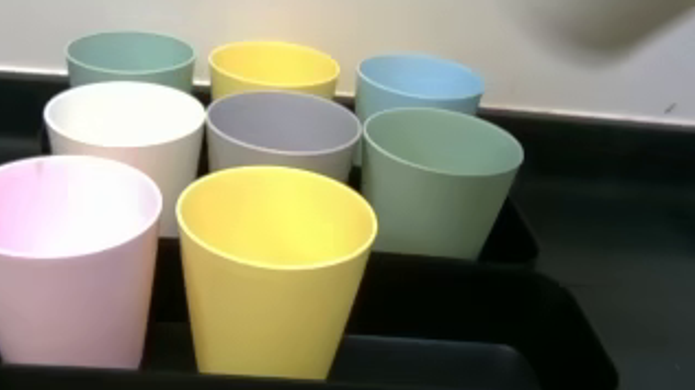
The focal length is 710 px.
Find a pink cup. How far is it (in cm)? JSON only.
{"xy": [51, 215], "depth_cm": 29.9}
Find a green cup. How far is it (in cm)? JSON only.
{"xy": [158, 49], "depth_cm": 47.4}
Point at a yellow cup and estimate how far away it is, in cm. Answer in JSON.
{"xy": [275, 224], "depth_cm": 32.0}
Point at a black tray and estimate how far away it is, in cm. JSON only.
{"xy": [485, 362], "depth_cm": 35.1}
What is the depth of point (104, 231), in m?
0.304
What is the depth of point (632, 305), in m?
0.403
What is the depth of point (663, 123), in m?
0.553
